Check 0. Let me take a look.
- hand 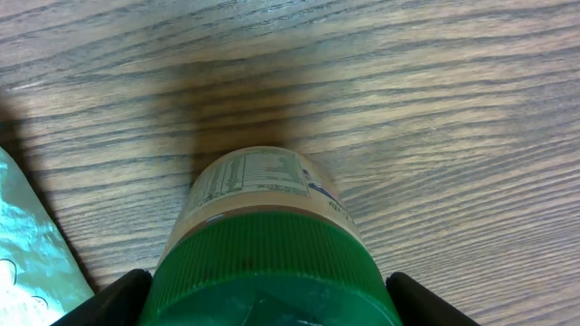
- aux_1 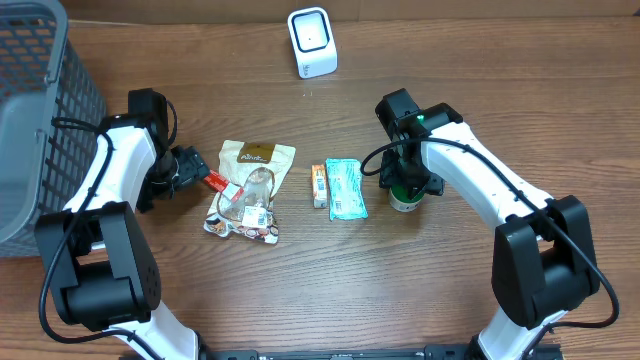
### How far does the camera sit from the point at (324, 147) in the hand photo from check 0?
14.7 centimeters

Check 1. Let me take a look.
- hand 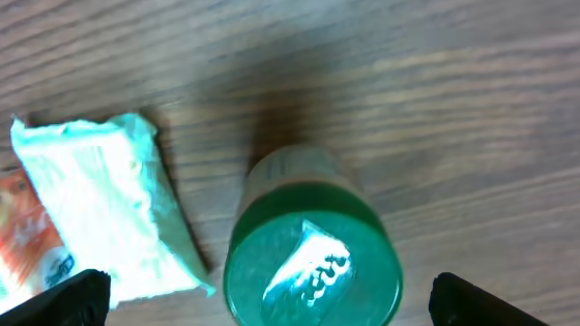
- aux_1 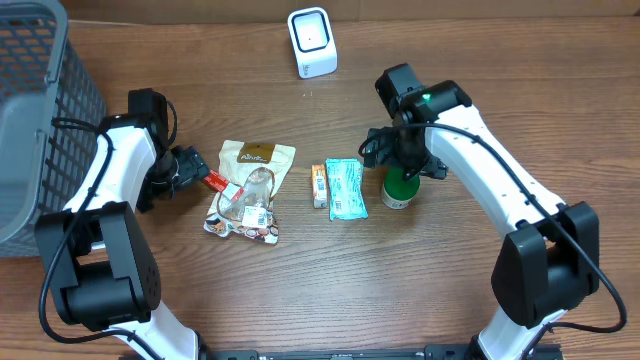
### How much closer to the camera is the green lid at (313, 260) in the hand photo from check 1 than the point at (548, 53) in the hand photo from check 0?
3.5 centimeters

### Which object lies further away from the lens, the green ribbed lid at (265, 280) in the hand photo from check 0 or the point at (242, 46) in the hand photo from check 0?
the point at (242, 46) in the hand photo from check 0

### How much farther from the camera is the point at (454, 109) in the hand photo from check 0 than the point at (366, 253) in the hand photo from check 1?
3.8 centimeters

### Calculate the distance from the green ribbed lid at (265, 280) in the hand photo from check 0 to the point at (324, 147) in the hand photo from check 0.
8.7 centimeters

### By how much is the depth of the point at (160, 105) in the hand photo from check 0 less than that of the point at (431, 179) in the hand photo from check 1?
6.8 centimeters

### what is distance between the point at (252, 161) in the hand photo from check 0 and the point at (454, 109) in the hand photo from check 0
9.3 centimeters

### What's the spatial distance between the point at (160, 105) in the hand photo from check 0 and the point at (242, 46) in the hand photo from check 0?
4.0 centimeters

